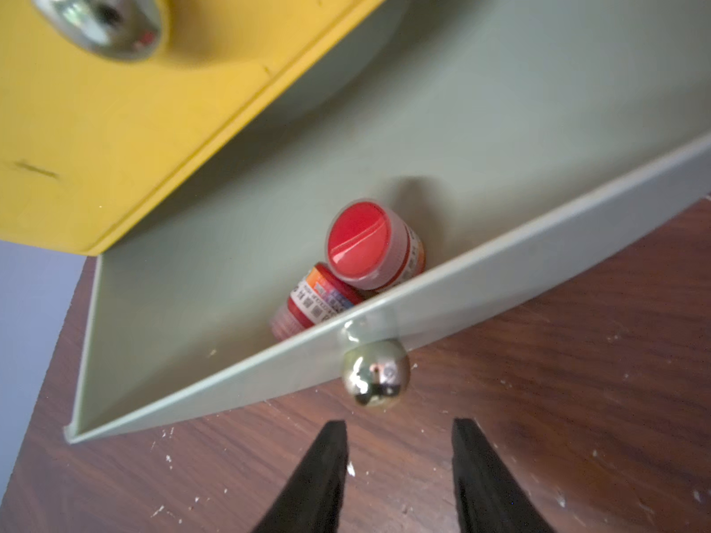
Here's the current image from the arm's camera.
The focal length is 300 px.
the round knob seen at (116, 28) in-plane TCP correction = left by 5.1 cm, up by 10.0 cm
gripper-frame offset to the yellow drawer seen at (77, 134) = left by 8.4 cm, up by 8.2 cm, forward by 2.4 cm
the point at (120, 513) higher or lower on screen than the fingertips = lower
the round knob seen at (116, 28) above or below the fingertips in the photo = above
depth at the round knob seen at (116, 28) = 5.5 cm
